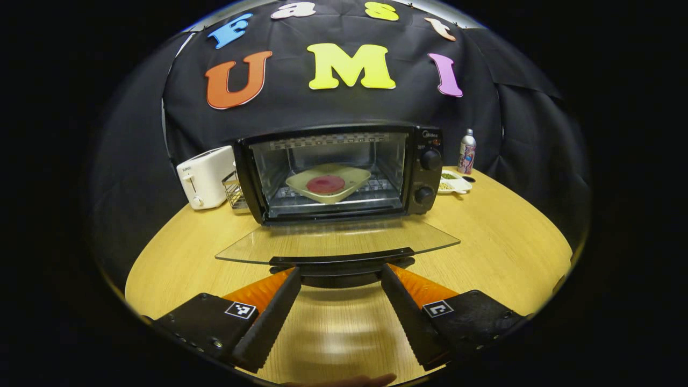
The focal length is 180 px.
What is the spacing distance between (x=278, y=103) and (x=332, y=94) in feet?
0.648

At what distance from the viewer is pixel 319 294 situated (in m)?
0.176

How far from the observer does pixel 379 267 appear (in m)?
0.141

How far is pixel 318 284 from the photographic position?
0.445ft

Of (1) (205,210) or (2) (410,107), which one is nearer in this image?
(1) (205,210)

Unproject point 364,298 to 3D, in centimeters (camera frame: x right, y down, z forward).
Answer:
(2.7, 13.6, 16.8)

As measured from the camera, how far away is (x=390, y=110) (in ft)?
1.805

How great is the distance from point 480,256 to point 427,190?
0.160m

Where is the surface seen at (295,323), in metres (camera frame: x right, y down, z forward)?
(-0.051, 0.161, 0.136)

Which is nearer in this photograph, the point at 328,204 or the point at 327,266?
the point at 327,266

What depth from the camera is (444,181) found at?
15.22 inches

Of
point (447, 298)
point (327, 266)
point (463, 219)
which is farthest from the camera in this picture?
point (463, 219)

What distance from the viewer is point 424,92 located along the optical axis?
0.510m

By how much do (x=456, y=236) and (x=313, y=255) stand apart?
0.778 ft

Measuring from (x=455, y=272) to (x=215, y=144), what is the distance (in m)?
0.838

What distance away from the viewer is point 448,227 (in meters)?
0.262

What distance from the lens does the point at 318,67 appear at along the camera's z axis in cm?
45.1
